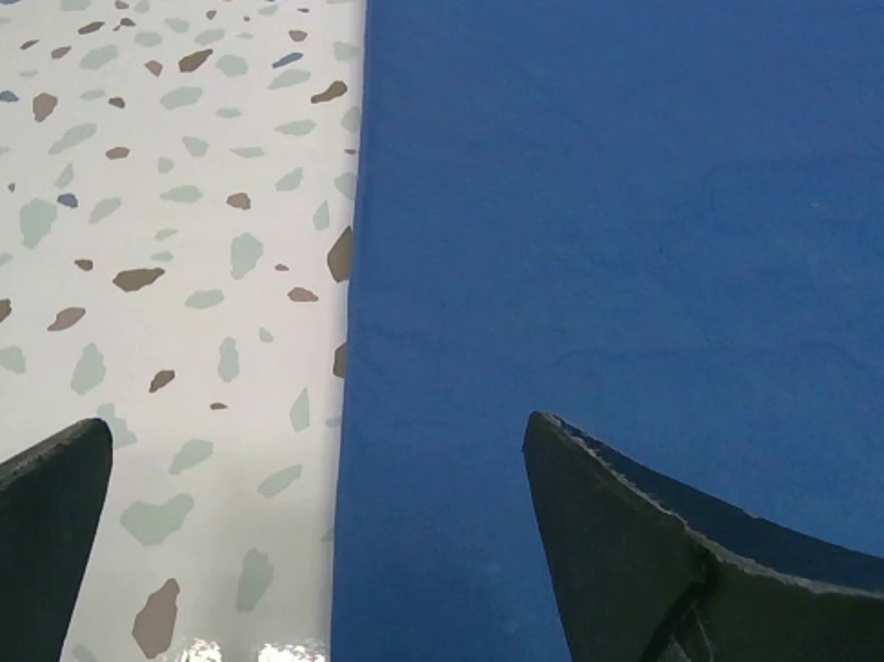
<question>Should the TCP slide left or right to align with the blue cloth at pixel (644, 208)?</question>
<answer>right</answer>
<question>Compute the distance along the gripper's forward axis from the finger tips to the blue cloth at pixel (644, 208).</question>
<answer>around 12.7 cm</answer>
